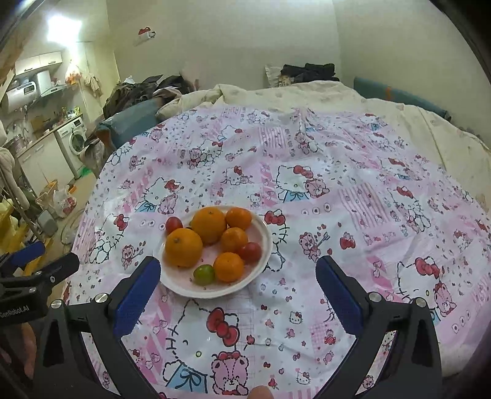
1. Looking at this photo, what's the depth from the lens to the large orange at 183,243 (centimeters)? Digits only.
27.4
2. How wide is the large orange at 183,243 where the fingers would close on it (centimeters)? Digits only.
5.9
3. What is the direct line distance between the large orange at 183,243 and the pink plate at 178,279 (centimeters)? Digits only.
5.9
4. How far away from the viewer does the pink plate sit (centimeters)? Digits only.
26.9
